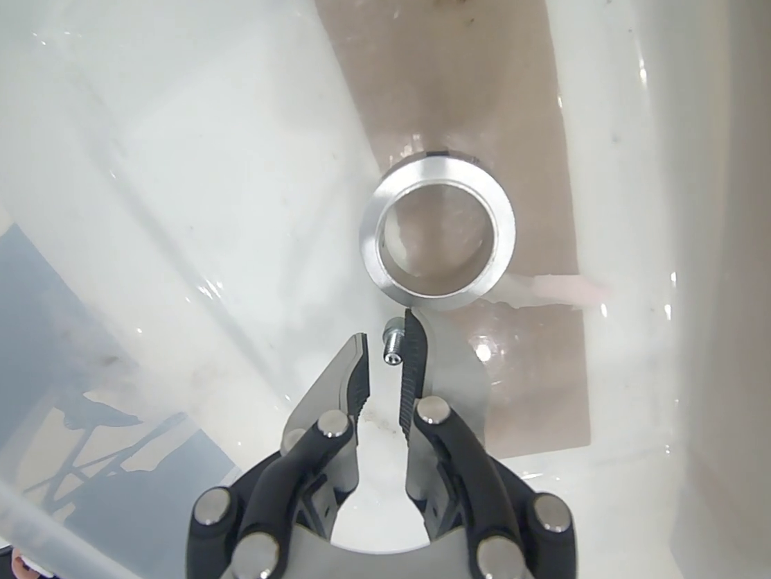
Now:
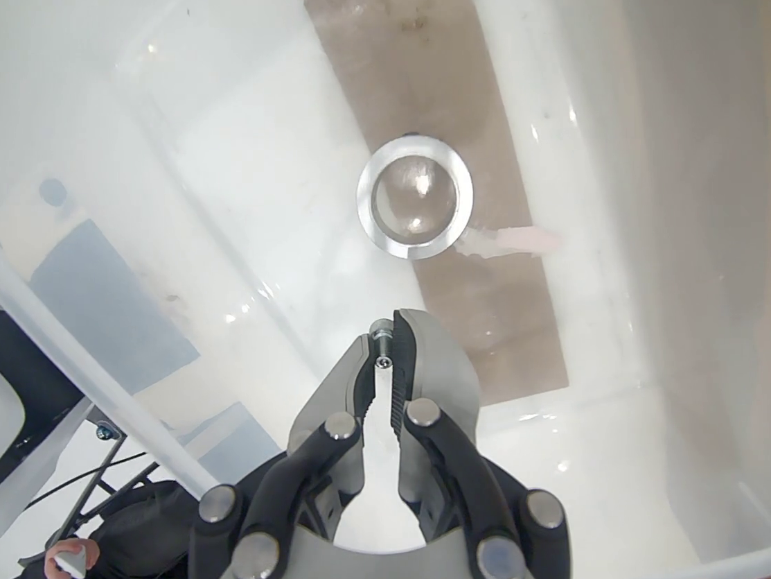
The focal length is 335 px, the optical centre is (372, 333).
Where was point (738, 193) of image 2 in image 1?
out of view
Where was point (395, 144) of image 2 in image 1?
[416, 167]
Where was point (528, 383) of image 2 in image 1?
[544, 440]
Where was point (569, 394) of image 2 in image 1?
[588, 453]
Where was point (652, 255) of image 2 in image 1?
[713, 318]
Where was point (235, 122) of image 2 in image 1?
[198, 115]
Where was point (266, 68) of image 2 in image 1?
[240, 43]
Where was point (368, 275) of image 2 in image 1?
[367, 317]
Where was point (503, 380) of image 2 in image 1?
[517, 436]
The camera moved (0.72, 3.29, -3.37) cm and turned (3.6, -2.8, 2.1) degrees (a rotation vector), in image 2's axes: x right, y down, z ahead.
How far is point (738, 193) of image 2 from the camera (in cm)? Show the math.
In image 1: out of view, so can't triangulate
Depth ≈ 13.2 cm
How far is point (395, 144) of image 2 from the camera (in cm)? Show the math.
In image 1: (416, 167)
Lens distortion: small
Without the rotation = (416, 167) rotated by (-3.6, 2.8, -2.1) degrees = (426, 190)
Parallax in y = 190 - 144 = 46 px
Pixels from centre = 190 - 333 = -143 px
Depth = (focal length * move down - pixels from centre * move ahead) / parallax = (335 * 3.29 - (-143) * (-3.37)) / 46 = (1102.15 - 481.91) / 46 = 620.24 / 46 = 13.5 cm
